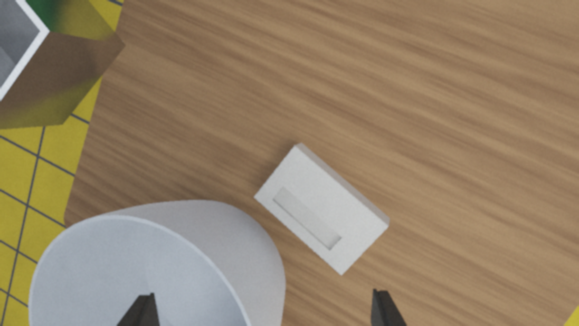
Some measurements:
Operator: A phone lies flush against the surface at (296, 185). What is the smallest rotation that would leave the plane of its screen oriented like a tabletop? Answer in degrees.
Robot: 0 degrees
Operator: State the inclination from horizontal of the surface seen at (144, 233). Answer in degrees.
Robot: 76 degrees
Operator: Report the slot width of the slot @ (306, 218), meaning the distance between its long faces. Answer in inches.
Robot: 0.5 inches
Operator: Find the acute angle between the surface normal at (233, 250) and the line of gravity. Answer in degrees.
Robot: 84 degrees
